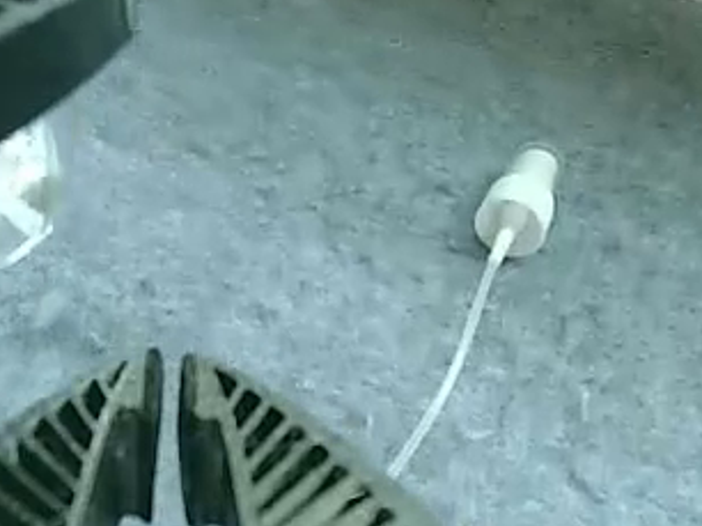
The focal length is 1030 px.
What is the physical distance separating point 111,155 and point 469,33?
0.544 feet

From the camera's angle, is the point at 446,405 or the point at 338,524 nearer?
the point at 338,524

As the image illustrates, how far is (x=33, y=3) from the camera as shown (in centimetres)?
9.8

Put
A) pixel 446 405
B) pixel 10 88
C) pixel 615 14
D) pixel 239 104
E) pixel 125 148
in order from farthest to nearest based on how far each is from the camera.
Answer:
pixel 615 14, pixel 239 104, pixel 125 148, pixel 446 405, pixel 10 88

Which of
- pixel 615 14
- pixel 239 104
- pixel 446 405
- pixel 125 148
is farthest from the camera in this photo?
pixel 615 14

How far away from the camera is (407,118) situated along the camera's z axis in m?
0.384

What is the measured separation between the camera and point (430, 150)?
376 mm

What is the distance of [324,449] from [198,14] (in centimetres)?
31.8

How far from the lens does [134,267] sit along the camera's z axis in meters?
0.313

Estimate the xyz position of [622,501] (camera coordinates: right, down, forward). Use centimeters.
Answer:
(7.3, 6.4, 29.7)

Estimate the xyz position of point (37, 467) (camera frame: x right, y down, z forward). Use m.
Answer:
(-0.032, 0.021, 0.106)

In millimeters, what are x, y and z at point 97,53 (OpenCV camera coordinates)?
(-26, -22, 104)

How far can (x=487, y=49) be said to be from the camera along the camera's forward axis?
0.422 meters

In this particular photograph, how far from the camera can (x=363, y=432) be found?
293 millimetres

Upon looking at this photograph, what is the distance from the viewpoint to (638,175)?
0.389 meters

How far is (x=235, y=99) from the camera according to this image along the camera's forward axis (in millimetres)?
372

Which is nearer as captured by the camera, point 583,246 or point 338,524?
point 338,524

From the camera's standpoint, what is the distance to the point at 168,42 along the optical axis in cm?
38.7

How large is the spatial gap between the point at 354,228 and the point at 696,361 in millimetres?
112

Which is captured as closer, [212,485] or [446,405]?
[212,485]

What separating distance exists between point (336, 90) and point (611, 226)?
0.359 ft

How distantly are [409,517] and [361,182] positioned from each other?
0.263m

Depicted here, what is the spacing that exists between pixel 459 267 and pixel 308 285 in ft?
0.170
